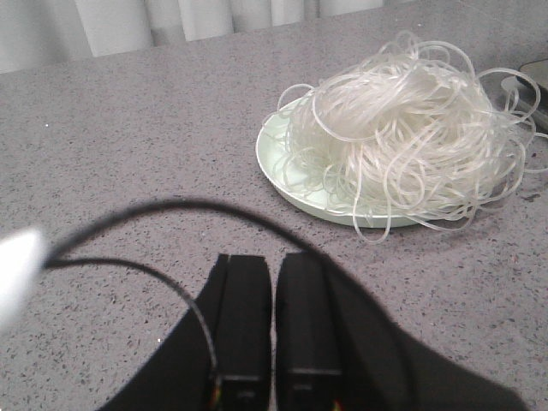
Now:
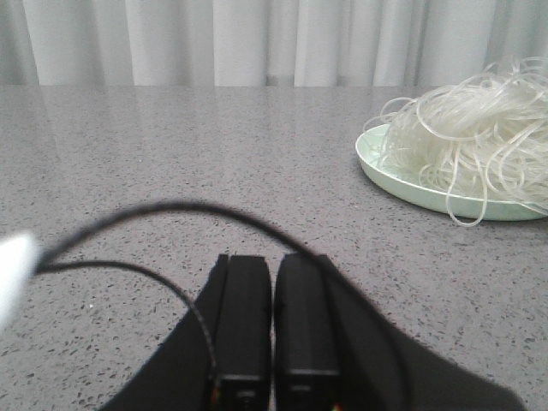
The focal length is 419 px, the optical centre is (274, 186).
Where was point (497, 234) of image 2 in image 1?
[406, 243]
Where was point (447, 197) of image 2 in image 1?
[353, 217]
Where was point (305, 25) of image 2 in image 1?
out of view
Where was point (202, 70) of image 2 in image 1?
[74, 39]
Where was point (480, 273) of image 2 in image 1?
[392, 308]
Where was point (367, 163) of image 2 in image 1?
[269, 178]
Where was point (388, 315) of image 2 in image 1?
hidden
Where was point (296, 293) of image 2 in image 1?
on the gripper
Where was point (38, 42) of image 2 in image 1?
out of view
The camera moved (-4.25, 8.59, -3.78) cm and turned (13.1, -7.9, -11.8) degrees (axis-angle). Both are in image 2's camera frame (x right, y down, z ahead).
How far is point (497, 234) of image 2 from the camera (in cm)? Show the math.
Same point in image 1: (406, 243)
Lens distortion: small
Corrected for the turn = (406, 243) rotated by (-13.1, 7.9, 11.8) degrees = (457, 388)
Shift in y = 388 - 234 = 154 px
Pixels from centre = 388 - 186 = 202 px
Depth = (focal length * move down - pixels from centre * move ahead) / shift = (419 * 8.59 - 202 * (-3.78)) / 154 = (3599.21 - (-763.56)) / 154 = 4362.77 / 154 = 28.3 cm
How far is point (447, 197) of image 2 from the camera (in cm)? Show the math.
Same point in image 1: (353, 217)
Lens distortion: small
Corrected for the turn = (353, 217) rotated by (-13.1, 7.9, 11.8) degrees = (401, 343)
Shift in y = 343 - 197 = 146 px
Pixels from centre = 343 - 186 = 157 px
Depth = (focal length * move down - pixels from centre * move ahead) / shift = (419 * 8.59 - 157 * (-3.78)) / 146 = (3599.21 - (-593.46)) / 146 = 4192.67 / 146 = 28.7 cm
